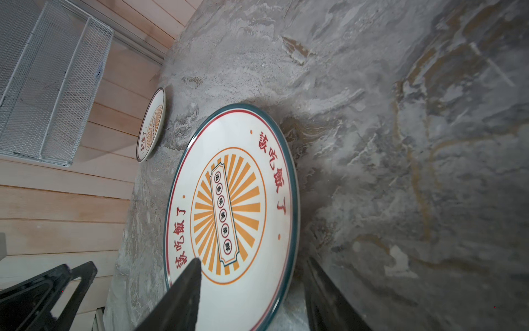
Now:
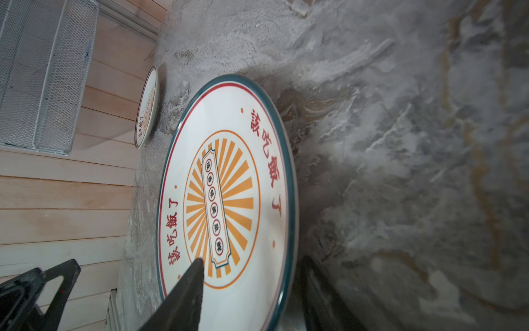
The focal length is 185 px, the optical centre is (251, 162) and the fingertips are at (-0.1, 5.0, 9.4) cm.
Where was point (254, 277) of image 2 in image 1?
[260, 269]
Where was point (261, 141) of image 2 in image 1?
[268, 156]
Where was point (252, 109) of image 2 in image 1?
[261, 131]
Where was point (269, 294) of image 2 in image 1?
[273, 281]
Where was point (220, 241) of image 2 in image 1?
[229, 242]
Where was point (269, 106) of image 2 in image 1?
[276, 129]
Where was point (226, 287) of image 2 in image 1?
[234, 282]
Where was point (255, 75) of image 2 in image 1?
[261, 104]
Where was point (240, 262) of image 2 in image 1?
[248, 258]
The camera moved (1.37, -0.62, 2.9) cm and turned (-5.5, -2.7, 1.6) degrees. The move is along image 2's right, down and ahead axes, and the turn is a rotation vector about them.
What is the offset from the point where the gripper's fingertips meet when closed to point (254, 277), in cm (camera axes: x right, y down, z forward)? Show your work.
Same point in image 1: (260, 269)
Lens distortion: small
Corrected for the turn = (260, 269) rotated by (5.5, 2.7, -1.6) degrees = (271, 246)
Parallax in y = 246 − 277 = -31 px
Pixels from centre = 246 − 162 = 84 px
Depth = (focal length × move down − pixels from centre × move ahead) ÷ parallax = (185 × (-0.62) − 84 × 2.9) ÷ (-31) = (-114.7 − 243.6) ÷ (-31) = -358.3 ÷ (-31) = 11.6 cm
Right of the camera ≈ 0.2 cm
Down from the camera ≈ 6.8 cm
From the fingertips = (right, down, depth) − fingertips = (0.2, 6.8, 11.6) − (-0.1, 5.0, 9.4) = (0.3, 1.8, 2.2) cm
If I closed now, would that point be between the fingertips? no
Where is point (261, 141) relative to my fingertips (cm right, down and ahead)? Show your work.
Same point in image 1: (268, 156)
Lens distortion: small
Corrected for the turn = (268, 156) rotated by (5.5, 2.7, -1.6) degrees = (277, 137)
Parallax in x = 277 − 261 = 16 px
Pixels from centre = 277 − 251 = 26 px
Depth = (focal length × move right − pixels from centre × move ahead) ÷ parallax = (185 × 1.37 − 26 × 2.9) ÷ 16 = (253.45 − 75.4) ÷ 16 = 178.05 ÷ 16 = 11.1 cm
Right of the camera = (x − centre x) × depth ÷ focal length = (261 − 251) × 11.1 ÷ 185 = 0.6 cm
Down from the camera = (y − centre y) × depth ÷ focal length = (141 − 162) × 11.1 ÷ 185 = -1.3 cm
From the fingertips = (right, down, depth) − fingertips = (0.6, -1.3, 11.1) − (-0.1, 5.0, 9.4) = (0.7, -6.3, 1.7) cm
If I closed now, would that point be between the fingertips? no
